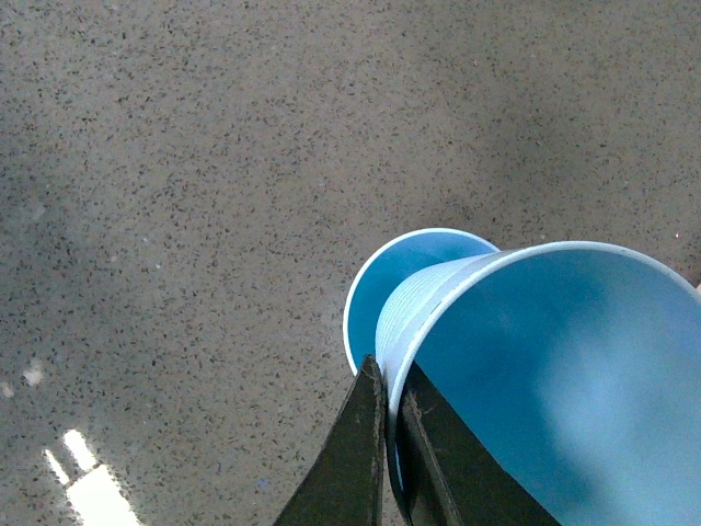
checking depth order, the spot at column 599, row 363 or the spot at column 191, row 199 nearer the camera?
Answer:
spot at column 599, row 363
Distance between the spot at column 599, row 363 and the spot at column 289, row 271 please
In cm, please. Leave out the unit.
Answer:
15.9
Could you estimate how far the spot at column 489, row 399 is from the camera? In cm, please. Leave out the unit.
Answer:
15.3
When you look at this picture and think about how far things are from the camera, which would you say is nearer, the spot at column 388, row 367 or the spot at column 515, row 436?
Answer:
spot at column 388, row 367
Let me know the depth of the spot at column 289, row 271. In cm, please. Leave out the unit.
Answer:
24.2
